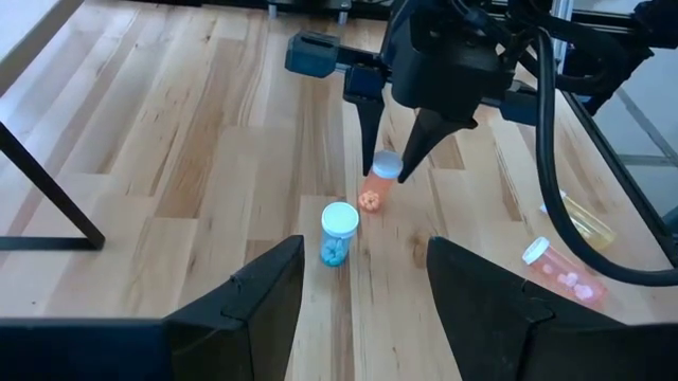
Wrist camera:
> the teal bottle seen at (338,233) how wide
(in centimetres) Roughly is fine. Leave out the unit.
2
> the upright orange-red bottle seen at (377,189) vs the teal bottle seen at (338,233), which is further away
upright orange-red bottle
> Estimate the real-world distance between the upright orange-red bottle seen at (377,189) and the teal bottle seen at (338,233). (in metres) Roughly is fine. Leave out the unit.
0.08
